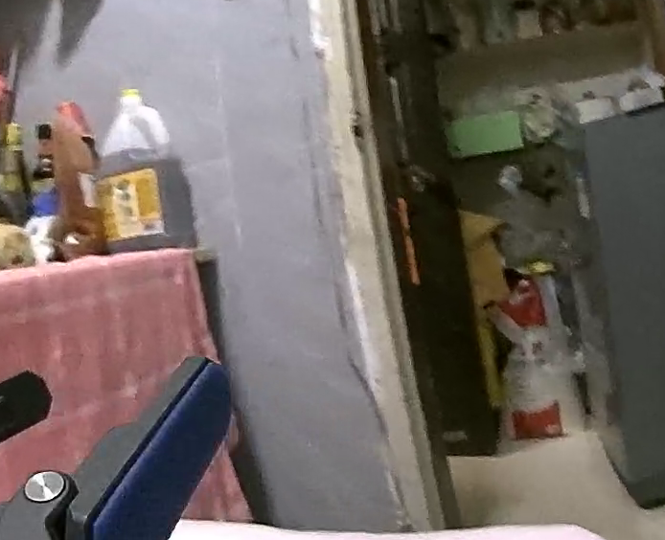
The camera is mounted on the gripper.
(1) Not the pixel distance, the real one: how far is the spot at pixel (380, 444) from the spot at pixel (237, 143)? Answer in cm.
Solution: 48.9cm.
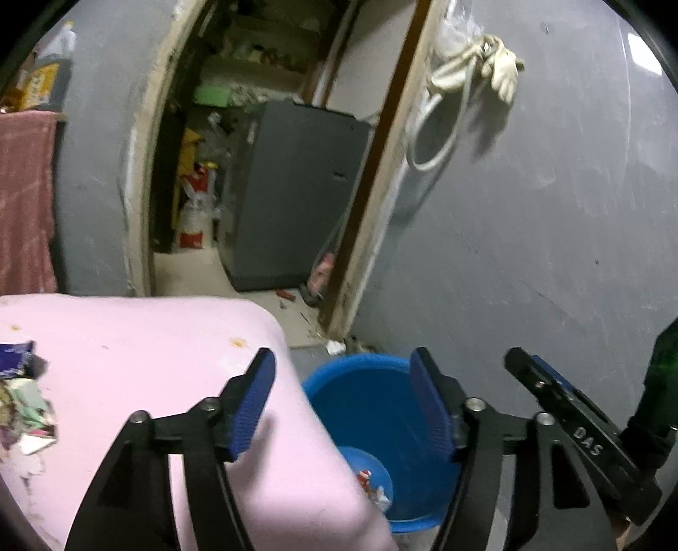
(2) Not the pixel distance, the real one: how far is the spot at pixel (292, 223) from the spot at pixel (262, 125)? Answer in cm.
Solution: 44.3cm.
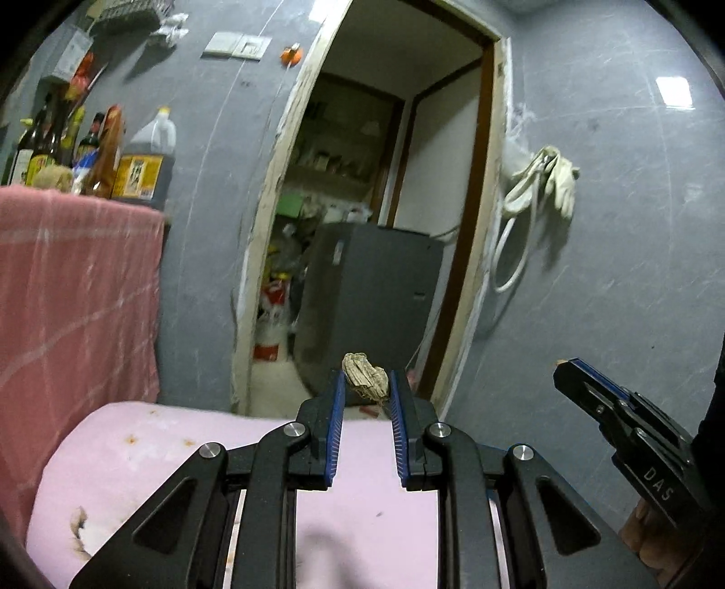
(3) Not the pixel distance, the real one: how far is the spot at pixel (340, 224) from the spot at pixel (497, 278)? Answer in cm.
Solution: 69.2cm.
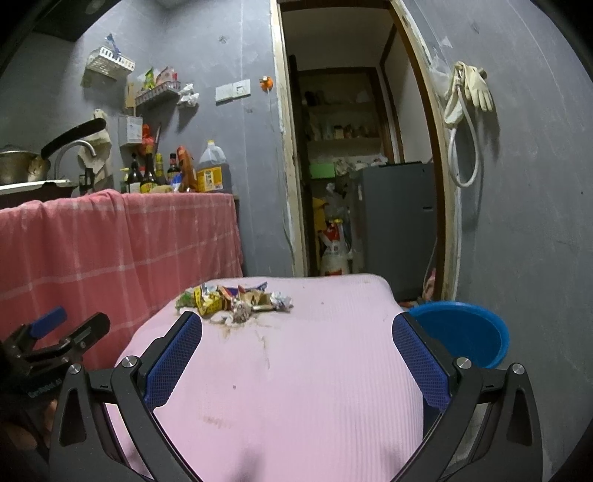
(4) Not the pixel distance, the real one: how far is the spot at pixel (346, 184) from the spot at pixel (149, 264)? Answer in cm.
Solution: 158.4cm.
